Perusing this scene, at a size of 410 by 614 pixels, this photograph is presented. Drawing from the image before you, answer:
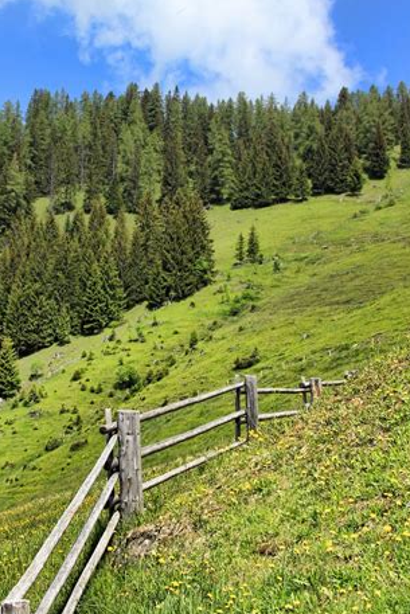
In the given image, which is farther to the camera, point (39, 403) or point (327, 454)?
point (39, 403)

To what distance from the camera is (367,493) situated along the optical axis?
9573mm

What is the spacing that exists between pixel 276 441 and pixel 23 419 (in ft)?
218

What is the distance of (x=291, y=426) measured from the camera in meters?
14.8

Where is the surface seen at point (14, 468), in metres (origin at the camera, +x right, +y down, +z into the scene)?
(-19.35, 16.38, 62.56)

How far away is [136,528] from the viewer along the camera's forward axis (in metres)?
10.3

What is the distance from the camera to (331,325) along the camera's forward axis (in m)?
51.6

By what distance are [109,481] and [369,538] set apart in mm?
4251

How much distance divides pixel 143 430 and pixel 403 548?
36.0m

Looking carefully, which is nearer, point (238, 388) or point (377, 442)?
point (377, 442)

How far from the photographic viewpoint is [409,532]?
319 inches

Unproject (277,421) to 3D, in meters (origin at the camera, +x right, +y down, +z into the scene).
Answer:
(2.12, 3.36, 18.43)

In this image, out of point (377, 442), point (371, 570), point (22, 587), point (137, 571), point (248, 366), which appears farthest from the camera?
point (248, 366)

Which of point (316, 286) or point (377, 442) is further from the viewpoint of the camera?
point (316, 286)

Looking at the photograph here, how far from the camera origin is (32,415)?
74.9 m

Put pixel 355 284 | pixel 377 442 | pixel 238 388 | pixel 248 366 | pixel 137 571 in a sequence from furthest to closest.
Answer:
pixel 355 284 > pixel 248 366 > pixel 238 388 > pixel 377 442 > pixel 137 571

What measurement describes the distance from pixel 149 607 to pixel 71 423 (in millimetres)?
61739

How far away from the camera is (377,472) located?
10.1m

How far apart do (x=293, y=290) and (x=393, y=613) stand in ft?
245

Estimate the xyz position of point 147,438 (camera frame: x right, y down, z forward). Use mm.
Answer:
(-3746, 8577, 40494)

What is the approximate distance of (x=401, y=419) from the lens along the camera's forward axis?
1183 centimetres

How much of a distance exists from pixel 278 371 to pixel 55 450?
27.1 meters

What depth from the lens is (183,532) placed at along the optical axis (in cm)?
1004
